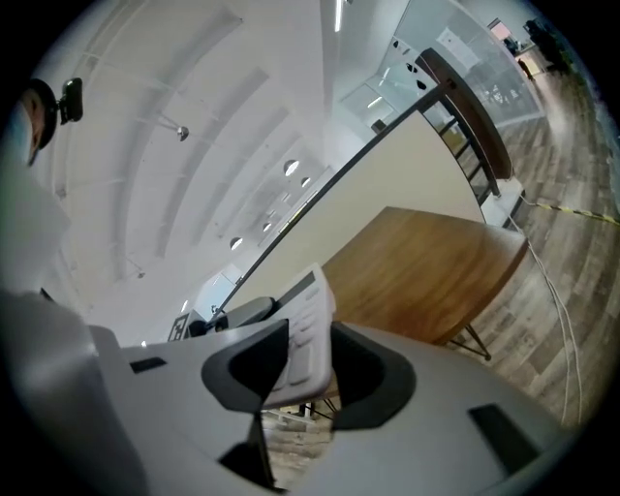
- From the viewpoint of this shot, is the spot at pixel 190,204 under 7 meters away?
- Yes.
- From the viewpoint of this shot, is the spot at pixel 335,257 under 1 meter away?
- Yes.
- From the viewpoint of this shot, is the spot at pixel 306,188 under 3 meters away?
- No.
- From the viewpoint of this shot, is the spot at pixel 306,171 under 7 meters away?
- Yes.
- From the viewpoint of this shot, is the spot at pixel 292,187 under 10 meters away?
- Yes.
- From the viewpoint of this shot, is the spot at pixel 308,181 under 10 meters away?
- Yes.
